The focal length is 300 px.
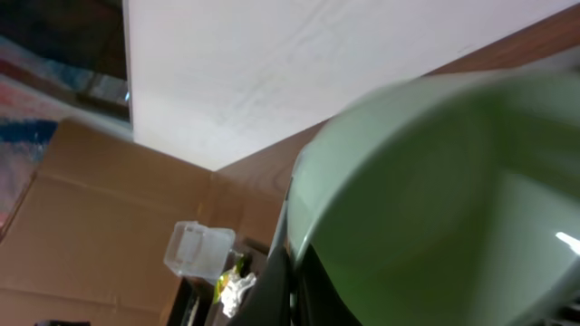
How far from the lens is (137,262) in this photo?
1172 millimetres

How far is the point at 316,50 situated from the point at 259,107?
0.23 metres

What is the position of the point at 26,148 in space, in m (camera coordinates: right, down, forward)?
(-0.953, -0.050, 1.065)

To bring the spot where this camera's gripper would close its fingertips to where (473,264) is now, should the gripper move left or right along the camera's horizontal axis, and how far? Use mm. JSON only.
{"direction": "right", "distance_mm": 91}

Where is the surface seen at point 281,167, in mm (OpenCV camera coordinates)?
(-13, 14, 650)

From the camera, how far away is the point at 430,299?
0.14 m

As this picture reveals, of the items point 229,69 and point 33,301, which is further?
point 33,301

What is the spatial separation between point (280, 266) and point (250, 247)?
1.908ft

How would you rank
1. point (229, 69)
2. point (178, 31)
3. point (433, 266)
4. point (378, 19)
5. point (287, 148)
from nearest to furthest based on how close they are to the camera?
point (433, 266) → point (378, 19) → point (178, 31) → point (229, 69) → point (287, 148)

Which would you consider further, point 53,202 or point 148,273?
point 148,273

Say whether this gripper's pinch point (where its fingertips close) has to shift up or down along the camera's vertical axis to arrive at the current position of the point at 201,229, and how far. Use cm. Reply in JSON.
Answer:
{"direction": "down", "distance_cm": 19.3}

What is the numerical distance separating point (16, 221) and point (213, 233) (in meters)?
0.74

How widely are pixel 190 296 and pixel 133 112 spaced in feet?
1.90

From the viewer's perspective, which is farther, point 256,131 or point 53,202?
point 53,202

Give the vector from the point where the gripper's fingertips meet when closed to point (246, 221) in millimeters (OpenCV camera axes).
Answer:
(-99, 111, 626)

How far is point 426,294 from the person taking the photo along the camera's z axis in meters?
0.14

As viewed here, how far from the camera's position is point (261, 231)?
2.031ft

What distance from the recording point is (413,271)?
0.15 m

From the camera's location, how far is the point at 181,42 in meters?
0.44

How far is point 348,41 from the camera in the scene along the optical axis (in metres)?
0.34

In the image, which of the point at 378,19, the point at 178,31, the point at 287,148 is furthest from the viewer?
the point at 287,148

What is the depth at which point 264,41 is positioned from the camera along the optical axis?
38.8 centimetres

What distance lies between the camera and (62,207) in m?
1.08

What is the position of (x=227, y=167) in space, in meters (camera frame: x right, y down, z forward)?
(-0.232, 0.020, 1.133)

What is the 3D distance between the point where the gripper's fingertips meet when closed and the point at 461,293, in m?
0.10

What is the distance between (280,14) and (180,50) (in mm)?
209

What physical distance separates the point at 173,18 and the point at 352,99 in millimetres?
280
